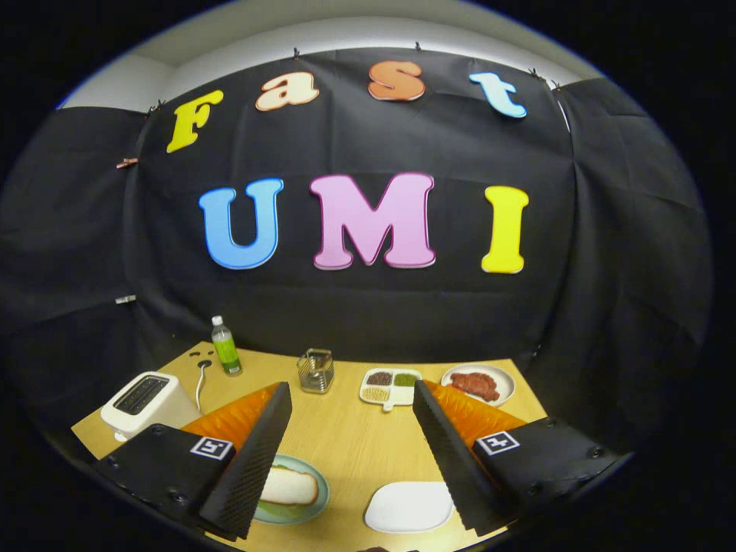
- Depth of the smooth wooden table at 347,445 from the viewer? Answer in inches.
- The camera is 15.5 in from the smooth wooden table at 347,445.
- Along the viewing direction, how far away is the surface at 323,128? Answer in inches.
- The camera is 25.7 in from the surface at 323,128.
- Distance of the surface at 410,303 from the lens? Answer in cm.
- 75.1 cm, roughly.
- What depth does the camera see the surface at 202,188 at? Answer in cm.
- 71.4 cm.
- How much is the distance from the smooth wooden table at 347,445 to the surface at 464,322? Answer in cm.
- About 54.9 cm apart.
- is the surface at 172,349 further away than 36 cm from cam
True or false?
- true
